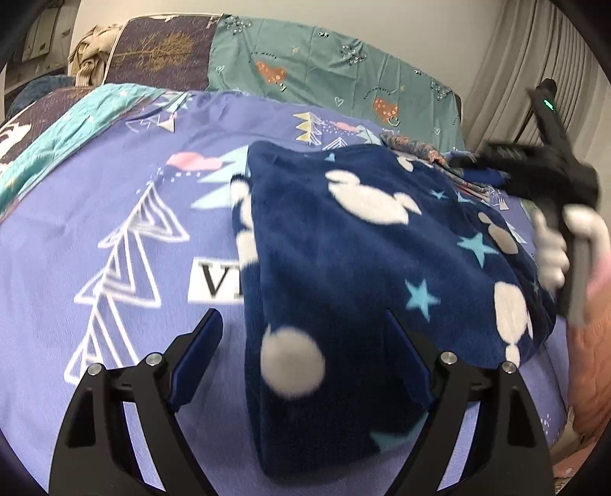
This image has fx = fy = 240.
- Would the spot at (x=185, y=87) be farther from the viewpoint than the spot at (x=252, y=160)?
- yes
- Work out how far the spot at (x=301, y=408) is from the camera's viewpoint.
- 82 mm
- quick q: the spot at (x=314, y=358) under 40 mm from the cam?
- no
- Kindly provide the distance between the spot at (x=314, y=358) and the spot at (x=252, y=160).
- 173 mm
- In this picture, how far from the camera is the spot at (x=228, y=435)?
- 85 mm
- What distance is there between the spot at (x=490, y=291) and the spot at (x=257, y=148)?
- 252 mm
